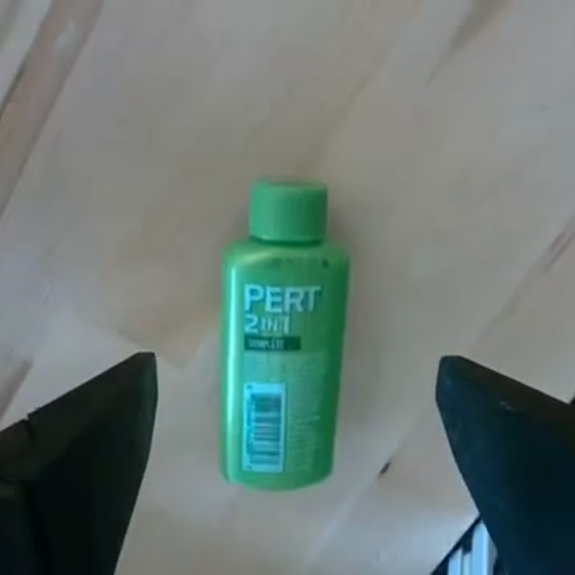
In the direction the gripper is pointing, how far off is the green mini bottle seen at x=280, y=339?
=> 39 mm
